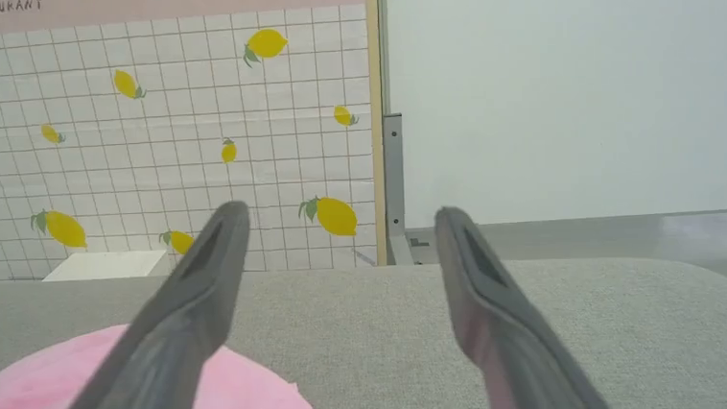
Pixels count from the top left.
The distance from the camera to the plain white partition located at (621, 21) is 1.00m.
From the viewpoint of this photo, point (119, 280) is 0.48m away.
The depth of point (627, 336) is 0.37m.
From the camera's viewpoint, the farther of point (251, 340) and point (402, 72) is point (402, 72).
